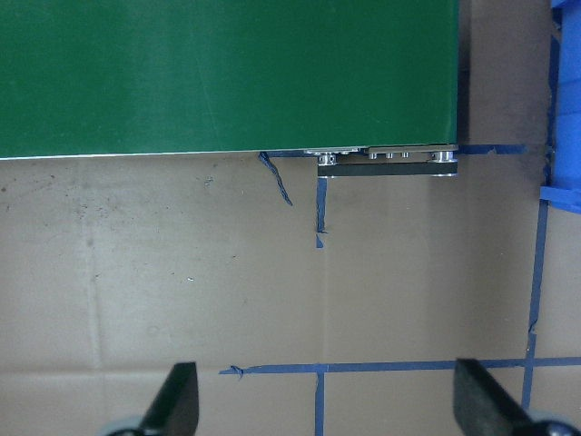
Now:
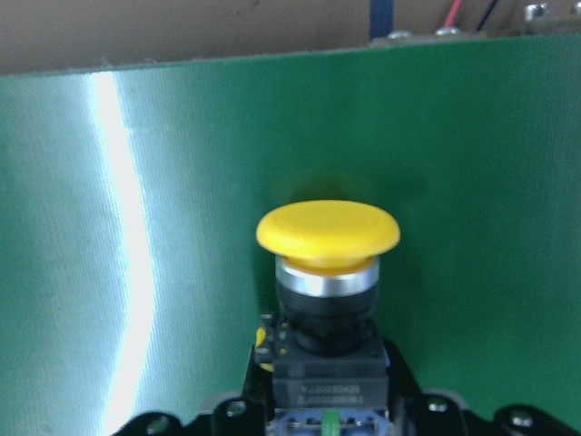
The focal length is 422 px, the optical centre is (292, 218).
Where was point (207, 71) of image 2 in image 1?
out of view
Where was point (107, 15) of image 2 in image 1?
out of view
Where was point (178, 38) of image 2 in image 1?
out of view
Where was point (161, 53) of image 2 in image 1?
out of view
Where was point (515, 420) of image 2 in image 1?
on the gripper
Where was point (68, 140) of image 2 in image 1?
out of view
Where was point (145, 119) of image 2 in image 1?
out of view
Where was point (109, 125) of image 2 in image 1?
out of view
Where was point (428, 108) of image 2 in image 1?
out of view
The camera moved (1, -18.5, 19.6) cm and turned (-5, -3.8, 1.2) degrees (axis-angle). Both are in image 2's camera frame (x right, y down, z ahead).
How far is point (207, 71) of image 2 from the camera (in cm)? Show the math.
Same point in image 1: out of view, so can't triangulate
Depth ≈ 13.0 cm
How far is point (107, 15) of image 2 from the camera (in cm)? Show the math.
Same point in image 1: out of view, so can't triangulate
Depth ≈ 19.3 cm
